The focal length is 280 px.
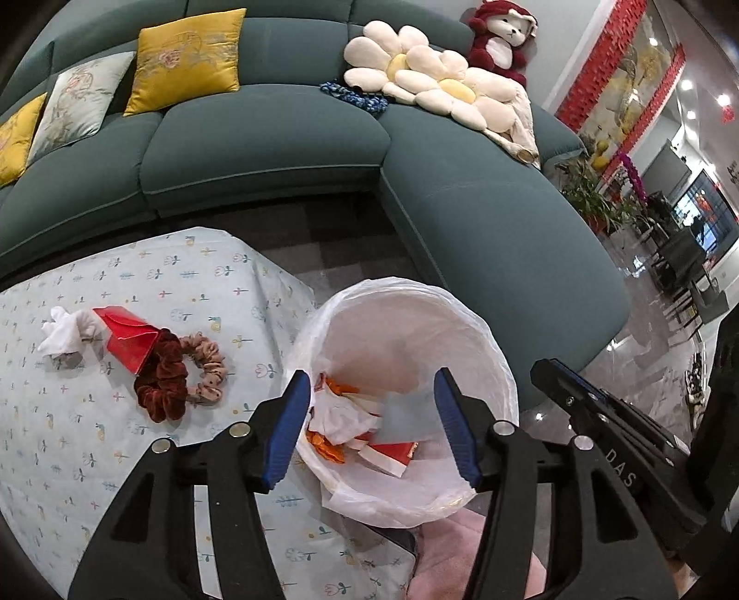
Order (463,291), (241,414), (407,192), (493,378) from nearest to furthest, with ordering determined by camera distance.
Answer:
(241,414)
(493,378)
(463,291)
(407,192)

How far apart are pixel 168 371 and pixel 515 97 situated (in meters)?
1.412

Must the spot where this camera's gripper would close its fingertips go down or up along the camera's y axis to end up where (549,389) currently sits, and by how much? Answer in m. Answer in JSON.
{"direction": "down", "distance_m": 0.019}

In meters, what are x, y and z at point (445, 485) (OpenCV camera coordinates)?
(0.080, 0.199, 0.250)

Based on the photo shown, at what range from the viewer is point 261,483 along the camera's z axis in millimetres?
62

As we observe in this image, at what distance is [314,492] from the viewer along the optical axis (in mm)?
212

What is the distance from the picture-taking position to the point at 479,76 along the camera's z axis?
0.911 m

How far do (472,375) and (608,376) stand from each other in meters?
1.362

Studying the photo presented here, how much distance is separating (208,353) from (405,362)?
0.290 m

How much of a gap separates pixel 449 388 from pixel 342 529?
0.725ft

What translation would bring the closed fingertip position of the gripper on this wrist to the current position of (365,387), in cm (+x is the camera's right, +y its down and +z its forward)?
(-0.8, 11.3, 33.5)

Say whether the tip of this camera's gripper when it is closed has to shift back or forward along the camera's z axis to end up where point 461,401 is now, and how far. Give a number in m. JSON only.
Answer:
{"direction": "back", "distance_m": 0.037}

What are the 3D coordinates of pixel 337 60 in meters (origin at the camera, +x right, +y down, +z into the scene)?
(-0.134, -0.985, 0.855)

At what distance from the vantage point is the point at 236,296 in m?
0.298

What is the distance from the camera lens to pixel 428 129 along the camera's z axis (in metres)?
0.786

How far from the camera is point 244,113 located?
0.613 metres

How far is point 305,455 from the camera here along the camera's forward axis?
0.203 meters

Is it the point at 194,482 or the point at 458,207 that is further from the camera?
the point at 458,207

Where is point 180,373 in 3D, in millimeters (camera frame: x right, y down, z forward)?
(-170, 66, 207)

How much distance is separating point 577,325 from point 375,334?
0.474 m

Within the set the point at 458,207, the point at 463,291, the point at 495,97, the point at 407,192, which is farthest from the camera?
the point at 495,97

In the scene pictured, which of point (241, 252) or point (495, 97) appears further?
point (495, 97)

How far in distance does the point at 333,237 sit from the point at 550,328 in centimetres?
75.9

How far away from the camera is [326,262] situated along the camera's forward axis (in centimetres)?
92.7

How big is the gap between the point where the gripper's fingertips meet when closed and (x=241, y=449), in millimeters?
73

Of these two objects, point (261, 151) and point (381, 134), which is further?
point (381, 134)

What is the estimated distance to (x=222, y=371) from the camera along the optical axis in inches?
9.46
